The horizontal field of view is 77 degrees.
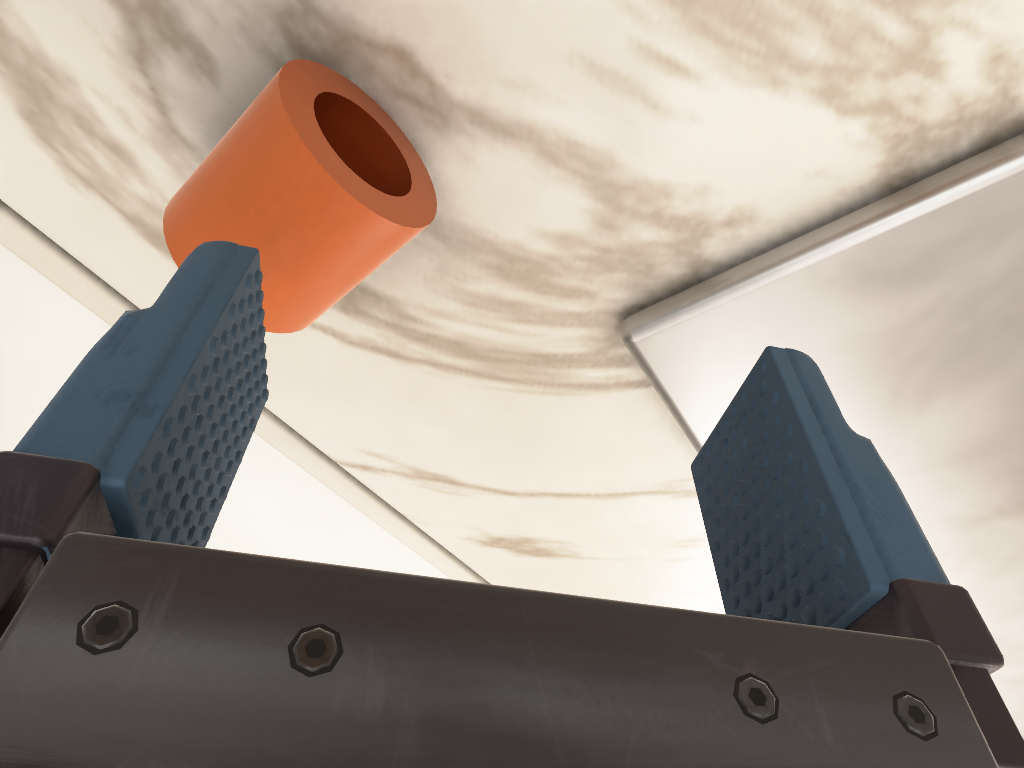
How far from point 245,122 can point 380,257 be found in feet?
0.138

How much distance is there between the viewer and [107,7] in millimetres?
160

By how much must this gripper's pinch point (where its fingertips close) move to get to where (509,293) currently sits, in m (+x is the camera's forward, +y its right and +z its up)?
(0.086, 0.000, 0.028)

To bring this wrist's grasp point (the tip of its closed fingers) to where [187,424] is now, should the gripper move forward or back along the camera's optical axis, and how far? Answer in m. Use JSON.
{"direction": "back", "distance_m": 0.040}

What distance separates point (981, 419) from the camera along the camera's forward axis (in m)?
0.238

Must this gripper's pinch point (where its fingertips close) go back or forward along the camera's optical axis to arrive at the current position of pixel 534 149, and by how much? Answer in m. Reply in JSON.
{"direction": "forward", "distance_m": 0.051}

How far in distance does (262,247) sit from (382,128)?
0.173ft

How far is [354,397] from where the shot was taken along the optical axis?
252 mm

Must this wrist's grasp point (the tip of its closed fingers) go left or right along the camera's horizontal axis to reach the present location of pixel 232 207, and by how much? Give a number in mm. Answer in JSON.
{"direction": "left", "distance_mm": 63}

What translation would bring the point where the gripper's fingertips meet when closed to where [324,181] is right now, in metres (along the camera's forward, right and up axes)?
(0.008, -0.039, 0.041)

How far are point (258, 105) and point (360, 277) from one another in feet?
0.149

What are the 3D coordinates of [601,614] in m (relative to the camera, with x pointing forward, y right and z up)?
(0.067, 0.009, -0.024)

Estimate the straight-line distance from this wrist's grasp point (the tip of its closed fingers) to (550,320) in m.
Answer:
0.097

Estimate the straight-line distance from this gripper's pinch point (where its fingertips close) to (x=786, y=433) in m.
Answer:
0.054

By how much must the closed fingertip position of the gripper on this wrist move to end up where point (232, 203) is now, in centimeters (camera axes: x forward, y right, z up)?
(1.7, -6.3, 3.9)

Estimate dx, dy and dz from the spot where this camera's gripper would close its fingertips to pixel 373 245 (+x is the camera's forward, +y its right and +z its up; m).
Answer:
(0.024, -0.032, 0.031)

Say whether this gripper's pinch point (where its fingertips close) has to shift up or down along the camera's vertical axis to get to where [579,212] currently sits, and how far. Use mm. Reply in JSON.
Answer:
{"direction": "up", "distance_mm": 50}

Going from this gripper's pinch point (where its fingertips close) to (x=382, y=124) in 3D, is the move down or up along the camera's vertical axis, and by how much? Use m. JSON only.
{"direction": "up", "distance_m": 0.066}

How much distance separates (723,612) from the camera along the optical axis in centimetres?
36.7

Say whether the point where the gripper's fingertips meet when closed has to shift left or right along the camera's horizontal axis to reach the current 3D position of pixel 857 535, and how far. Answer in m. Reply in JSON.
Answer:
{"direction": "right", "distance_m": 0.051}
